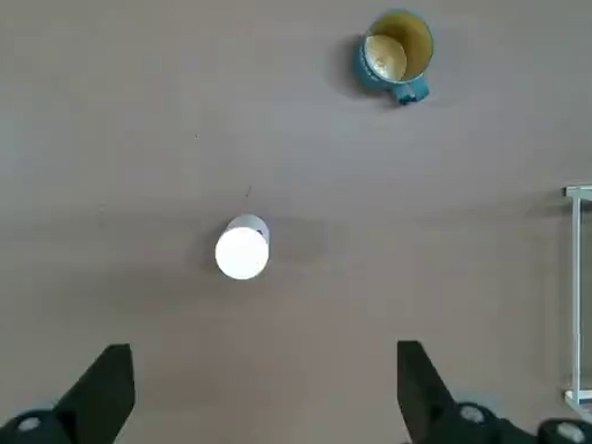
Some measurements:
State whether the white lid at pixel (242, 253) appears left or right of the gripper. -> My answer: left.
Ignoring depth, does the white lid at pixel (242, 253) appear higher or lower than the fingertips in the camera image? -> The white lid at pixel (242, 253) is higher in the camera image.
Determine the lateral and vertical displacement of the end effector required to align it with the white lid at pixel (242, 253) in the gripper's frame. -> Go 48 millimeters to the left and 56 millimeters down.
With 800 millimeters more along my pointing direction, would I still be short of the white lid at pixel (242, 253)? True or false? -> false
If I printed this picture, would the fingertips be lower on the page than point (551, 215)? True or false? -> True.
